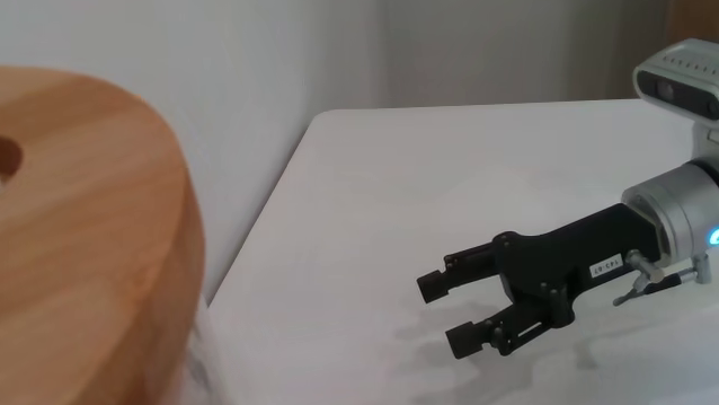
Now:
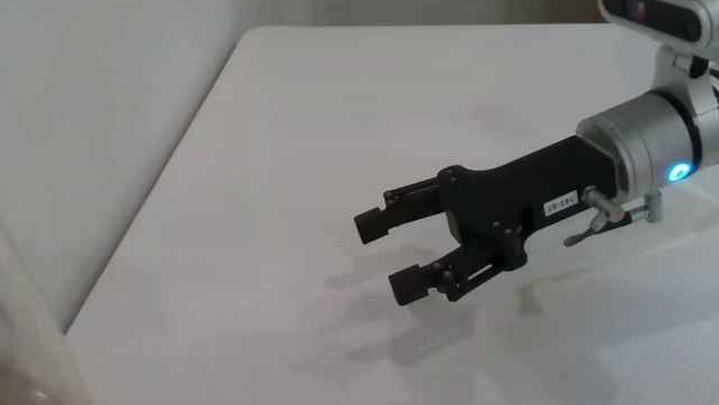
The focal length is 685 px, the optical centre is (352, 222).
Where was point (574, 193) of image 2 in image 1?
[618, 256]
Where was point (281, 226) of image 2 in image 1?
[351, 286]
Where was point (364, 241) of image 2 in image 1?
[426, 301]
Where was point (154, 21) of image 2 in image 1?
[242, 108]
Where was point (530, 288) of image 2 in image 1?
[585, 344]
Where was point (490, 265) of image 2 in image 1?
[540, 323]
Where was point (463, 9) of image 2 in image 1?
[521, 85]
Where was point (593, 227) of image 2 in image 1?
[636, 288]
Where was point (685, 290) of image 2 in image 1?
out of view
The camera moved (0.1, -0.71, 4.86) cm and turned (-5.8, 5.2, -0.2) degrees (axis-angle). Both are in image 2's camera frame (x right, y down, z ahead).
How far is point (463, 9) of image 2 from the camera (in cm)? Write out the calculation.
Same point in image 1: (521, 85)
Lens distortion: small
Corrected for the turn = (521, 85) rotated by (5.8, -5.2, 0.2) degrees = (460, 15)
Parallax in y = 15 − 9 = 6 px, too small to triangulate
Depth by eye ≈ 121.1 cm
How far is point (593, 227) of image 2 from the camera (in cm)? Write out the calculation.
Same point in image 1: (636, 288)
Lens distortion: small
Corrected for the turn = (636, 288) rotated by (5.8, -5.2, 0.2) degrees = (564, 218)
Parallax in x = 564 − 593 = -29 px
Pixels from centre = 564 − 352 = 212 px
Depth = (focal length × move right − pixels from centre × move ahead) / parallax = (685 × 0.1 − 212 × 4.86) / (-29) = (68.5 − 1030.32) / (-29) = -961.82 / (-29) = 33.2 cm
